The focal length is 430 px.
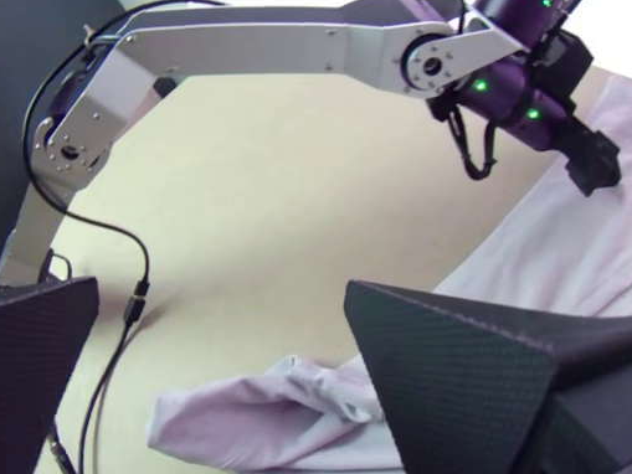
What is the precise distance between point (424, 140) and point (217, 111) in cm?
34.4

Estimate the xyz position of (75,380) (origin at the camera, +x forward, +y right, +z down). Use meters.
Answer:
(0.428, -0.272, 0.181)

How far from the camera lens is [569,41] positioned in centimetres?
27.1

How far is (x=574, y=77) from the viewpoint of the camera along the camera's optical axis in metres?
0.289

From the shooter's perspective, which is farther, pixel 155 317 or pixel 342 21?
pixel 155 317

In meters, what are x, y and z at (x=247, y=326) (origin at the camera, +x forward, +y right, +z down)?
(0.410, -0.064, 0.089)

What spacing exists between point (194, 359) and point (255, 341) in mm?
67

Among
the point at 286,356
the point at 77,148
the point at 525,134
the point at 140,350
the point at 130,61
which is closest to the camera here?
the point at 130,61

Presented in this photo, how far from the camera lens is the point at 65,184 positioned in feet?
0.933

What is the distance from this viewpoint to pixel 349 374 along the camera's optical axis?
0.345m

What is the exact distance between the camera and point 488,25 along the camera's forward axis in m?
0.249

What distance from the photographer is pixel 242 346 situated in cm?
39.9

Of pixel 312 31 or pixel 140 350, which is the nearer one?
pixel 312 31

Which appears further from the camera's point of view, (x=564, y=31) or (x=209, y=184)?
(x=209, y=184)

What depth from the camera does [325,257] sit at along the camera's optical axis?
428 mm

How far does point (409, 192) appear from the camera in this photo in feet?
1.438

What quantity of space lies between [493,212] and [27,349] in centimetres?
40.2

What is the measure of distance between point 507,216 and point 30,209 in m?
0.434

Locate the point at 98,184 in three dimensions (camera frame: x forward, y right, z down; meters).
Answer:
(0.648, -0.363, -0.084)

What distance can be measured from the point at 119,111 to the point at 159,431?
22.7cm

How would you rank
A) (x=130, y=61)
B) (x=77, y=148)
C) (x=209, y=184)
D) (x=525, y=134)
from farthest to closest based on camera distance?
(x=209, y=184), (x=525, y=134), (x=77, y=148), (x=130, y=61)

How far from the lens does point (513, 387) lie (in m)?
0.046

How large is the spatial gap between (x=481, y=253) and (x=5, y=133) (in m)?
1.531
